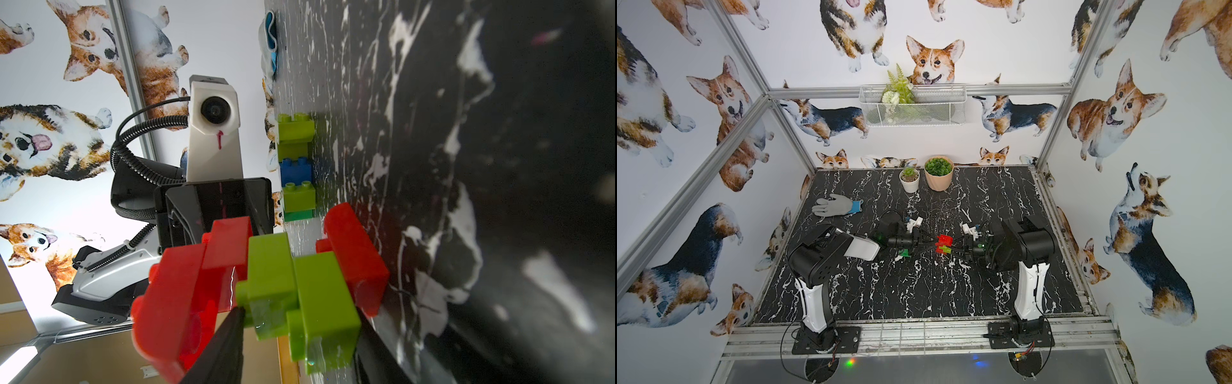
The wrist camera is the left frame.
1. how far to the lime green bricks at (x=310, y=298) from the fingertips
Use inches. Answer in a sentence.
From the end effector fingertips to the lime green bricks at (x=310, y=298) it is 1.0 inches.
